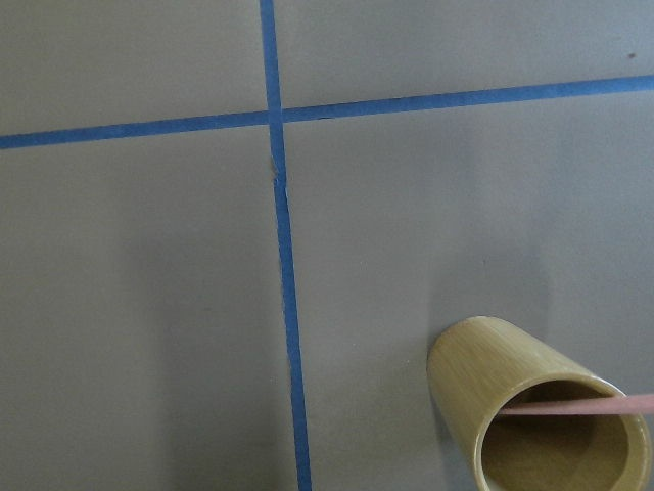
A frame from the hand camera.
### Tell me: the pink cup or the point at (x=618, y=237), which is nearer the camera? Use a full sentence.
I don't see the pink cup anywhere in the frame.

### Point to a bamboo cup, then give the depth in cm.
(x=498, y=365), 24.8 centimetres

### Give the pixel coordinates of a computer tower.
I can't find the computer tower in this picture.

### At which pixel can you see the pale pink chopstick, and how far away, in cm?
(x=582, y=406), 23.1 centimetres

